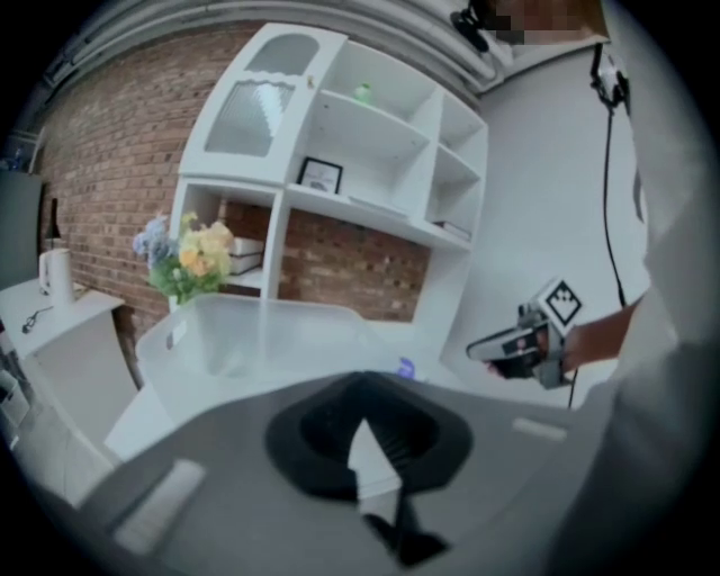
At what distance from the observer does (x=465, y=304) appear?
38.27 inches

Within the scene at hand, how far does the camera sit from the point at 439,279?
767 mm

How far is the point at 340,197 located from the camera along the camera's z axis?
1.359ft

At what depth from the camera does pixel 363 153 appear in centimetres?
60.7

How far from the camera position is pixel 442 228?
53.5 cm

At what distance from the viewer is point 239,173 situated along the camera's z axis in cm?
30.3

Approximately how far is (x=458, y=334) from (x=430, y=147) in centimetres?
101.4

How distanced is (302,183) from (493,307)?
1090mm

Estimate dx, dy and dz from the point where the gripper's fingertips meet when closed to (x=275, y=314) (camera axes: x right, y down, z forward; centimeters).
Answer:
(-21.3, 0.5, 26.3)

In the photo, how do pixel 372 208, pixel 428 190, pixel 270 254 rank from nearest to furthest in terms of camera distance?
pixel 270 254
pixel 372 208
pixel 428 190

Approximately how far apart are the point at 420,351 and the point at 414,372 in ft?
0.91

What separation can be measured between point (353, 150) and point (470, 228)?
23.19 inches

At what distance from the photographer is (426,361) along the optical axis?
0.69 meters

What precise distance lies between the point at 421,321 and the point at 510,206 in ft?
2.73

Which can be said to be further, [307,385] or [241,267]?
[241,267]

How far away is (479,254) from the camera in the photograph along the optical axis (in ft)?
2.96

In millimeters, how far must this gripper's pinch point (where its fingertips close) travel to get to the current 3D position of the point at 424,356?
733

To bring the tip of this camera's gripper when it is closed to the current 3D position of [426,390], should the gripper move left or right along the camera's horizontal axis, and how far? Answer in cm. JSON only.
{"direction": "right", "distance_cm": 2.3}

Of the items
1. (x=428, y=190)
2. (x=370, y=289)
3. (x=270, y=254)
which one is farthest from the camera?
(x=370, y=289)

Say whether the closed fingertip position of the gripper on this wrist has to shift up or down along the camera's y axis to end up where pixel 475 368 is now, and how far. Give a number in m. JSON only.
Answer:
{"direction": "down", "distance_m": 0.408}

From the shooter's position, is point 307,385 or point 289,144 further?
point 289,144

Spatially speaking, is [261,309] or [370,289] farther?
[370,289]

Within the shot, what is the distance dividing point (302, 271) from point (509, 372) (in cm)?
75.4

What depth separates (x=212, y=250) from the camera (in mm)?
287

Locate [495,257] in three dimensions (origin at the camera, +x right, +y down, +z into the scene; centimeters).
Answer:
(75.9, -18.6, 80.7)

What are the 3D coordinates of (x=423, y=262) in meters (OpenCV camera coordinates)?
(0.347, -0.152, 0.913)

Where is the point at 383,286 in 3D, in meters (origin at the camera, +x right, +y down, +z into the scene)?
(0.110, -0.018, 0.869)
